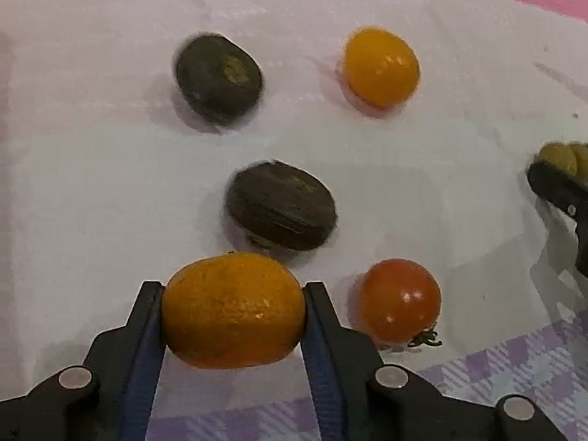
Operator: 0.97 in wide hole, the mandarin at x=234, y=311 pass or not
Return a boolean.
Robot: false
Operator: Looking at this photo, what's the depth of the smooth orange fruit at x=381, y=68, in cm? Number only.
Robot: 18.5
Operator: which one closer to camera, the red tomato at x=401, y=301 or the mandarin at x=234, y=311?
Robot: mandarin
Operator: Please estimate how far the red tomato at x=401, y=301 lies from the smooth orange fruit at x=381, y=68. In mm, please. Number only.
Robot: 104
